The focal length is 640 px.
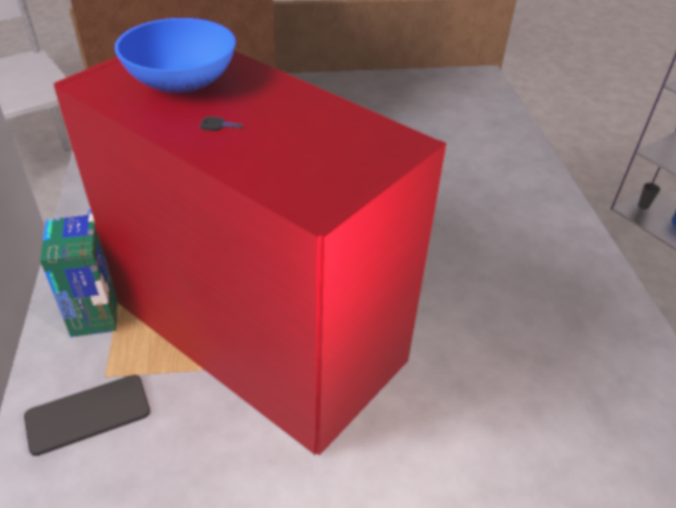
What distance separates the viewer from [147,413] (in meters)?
0.858

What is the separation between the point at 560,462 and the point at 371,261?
1.300 ft

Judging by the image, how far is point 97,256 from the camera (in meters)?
0.893

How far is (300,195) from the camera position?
2.019 ft

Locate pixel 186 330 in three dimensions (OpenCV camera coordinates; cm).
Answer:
(-21.0, 10.6, 88.6)

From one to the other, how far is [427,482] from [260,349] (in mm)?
272

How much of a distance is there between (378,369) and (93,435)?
0.383 meters

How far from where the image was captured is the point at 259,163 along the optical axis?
0.651 meters

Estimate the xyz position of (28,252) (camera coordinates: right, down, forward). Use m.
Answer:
(-0.805, -0.003, 1.668)

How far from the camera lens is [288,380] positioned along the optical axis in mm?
761

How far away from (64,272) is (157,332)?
6.48 inches

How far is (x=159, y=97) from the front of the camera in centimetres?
74.1

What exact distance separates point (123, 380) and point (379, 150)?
496mm

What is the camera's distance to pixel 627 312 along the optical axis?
1.033 metres

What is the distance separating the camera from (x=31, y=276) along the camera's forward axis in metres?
1.674

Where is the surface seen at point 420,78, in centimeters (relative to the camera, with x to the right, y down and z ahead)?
(20.1, -42.5, 157.9)

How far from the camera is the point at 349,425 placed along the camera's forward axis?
86.4 cm
